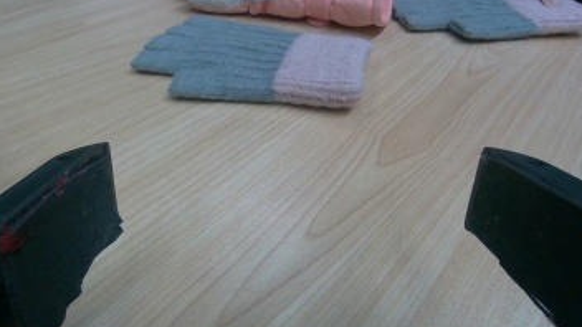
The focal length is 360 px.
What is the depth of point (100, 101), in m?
0.225
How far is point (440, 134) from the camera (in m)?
0.201
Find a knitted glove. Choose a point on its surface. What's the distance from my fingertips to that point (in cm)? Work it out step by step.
Where the fingertips would meet: pixel (288, 169), depth ≈ 11.4 cm
Knitted glove: pixel (232, 61), depth ≈ 24.2 cm
Ahead = object depth - fingertip depth = 24.2 - 11.4 = 12.8 cm
Right of the fingertips ≈ -2.7 cm
Down from the fingertips ≈ -6.4 cm
Distance = √(ahead² + right² + down²) = √(12.8² + (-2.7)² + (-6.4)²) = 14.6 cm
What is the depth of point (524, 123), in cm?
21.0
